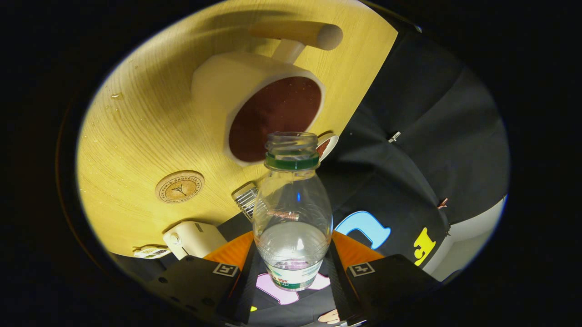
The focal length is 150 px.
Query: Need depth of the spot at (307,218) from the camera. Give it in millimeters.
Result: 93 mm.
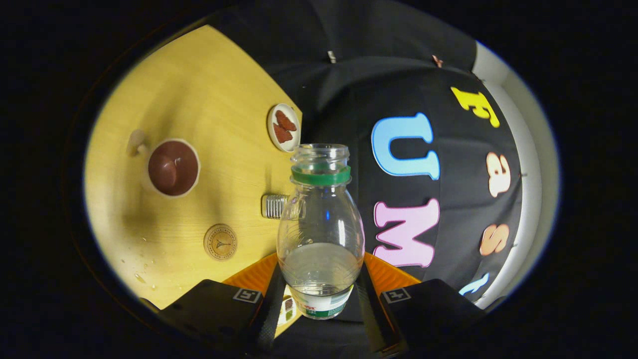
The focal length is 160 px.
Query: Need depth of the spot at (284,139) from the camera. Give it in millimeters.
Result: 576 mm.
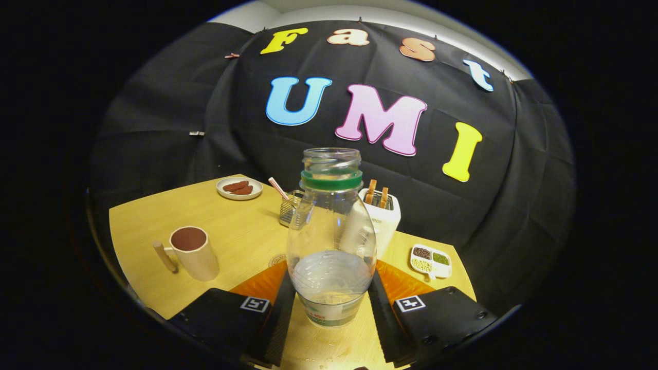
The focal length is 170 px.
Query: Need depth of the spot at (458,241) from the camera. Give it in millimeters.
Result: 651 mm.
